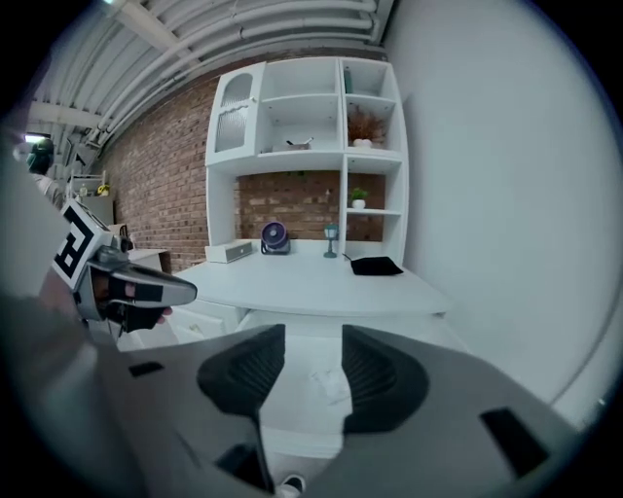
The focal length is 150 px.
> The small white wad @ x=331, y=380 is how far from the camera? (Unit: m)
0.254 m
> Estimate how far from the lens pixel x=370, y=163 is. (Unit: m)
0.625 m
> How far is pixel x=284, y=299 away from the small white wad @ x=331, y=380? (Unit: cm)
22.5 cm
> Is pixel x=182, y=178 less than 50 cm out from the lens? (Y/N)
N
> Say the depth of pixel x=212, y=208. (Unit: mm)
695 mm
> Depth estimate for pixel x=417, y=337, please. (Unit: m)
0.334 m
